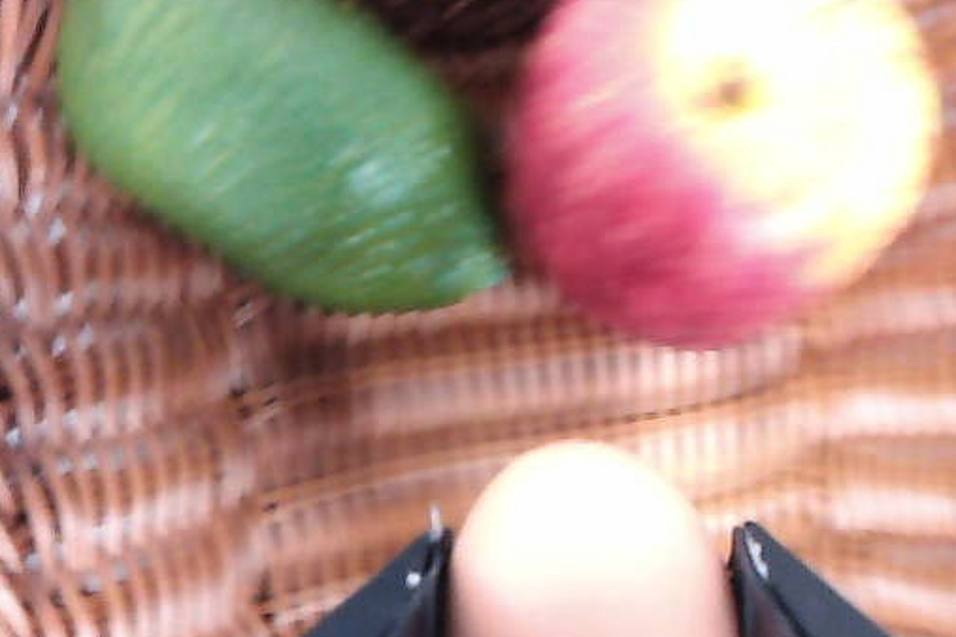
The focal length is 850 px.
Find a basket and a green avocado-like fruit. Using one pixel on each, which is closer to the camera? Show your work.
Basket: at (208, 451), depth ≈ 17.9 cm
Green avocado-like fruit: at (259, 114), depth ≈ 13.6 cm
Compare the depths: 13.6 < 17.9
Closer: green avocado-like fruit
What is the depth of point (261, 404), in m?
0.188
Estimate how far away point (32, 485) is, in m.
0.141
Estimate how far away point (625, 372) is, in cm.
19.8
